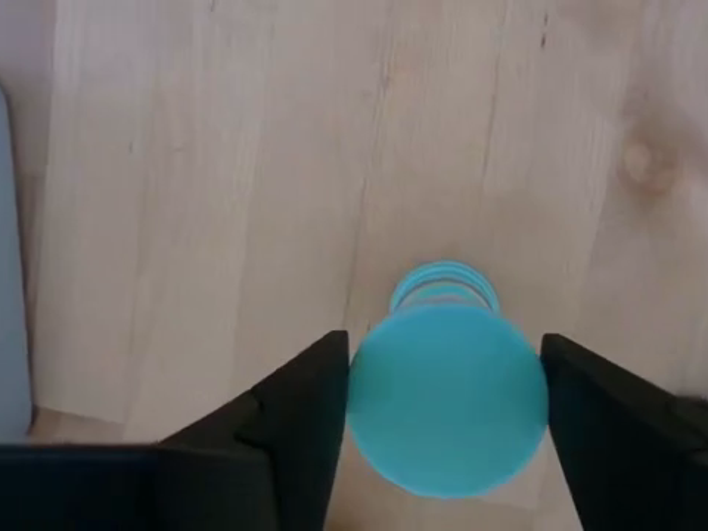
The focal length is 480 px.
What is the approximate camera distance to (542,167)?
0.184 m

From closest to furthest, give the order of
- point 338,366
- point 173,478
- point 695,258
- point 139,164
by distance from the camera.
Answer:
point 173,478 < point 338,366 < point 695,258 < point 139,164

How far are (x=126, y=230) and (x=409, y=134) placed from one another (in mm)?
128

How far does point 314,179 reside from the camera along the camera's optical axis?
200 millimetres

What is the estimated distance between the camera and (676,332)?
0.180 meters

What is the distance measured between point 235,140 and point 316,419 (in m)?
0.153

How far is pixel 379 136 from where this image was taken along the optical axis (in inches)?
7.62

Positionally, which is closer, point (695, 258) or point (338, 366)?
point (338, 366)

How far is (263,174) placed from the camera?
0.203m

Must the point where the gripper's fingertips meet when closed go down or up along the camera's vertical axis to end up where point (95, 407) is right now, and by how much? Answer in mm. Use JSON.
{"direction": "down", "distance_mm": 44}

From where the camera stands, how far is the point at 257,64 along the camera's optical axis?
0.200 meters

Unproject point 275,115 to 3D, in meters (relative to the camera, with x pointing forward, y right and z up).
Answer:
(0.200, -0.032, 0.062)

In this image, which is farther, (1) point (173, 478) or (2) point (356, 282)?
(2) point (356, 282)

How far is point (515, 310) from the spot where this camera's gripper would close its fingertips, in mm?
94

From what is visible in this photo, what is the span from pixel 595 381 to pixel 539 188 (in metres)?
0.124

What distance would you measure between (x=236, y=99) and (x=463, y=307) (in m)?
0.148

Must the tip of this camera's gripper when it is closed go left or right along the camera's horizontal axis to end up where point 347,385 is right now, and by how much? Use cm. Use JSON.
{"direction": "left", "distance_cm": 2.2}

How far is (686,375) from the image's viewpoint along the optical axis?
0.180m

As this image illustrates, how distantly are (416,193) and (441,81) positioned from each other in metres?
0.045

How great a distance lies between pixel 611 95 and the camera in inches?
6.96

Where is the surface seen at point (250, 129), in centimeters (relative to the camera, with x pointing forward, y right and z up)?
(20.3, -4.2, 5.6)

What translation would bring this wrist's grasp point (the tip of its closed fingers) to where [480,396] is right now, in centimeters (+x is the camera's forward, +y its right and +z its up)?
(-1.2, 0.5, -0.7)

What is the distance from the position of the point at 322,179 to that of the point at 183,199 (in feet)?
0.199

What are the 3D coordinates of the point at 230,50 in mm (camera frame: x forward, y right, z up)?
(201, -50, 88)

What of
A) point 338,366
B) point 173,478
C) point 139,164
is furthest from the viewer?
point 139,164

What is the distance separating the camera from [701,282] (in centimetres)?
17.7
